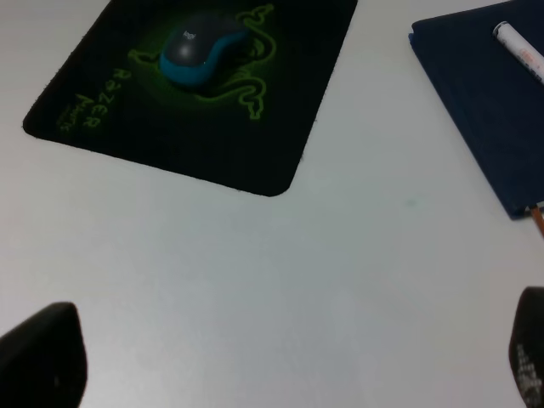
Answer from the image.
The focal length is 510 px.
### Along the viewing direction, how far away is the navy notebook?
roughly 43.6 centimeters

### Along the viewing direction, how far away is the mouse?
roughly 45.0 centimeters

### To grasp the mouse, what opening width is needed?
roughly 4.9 centimeters

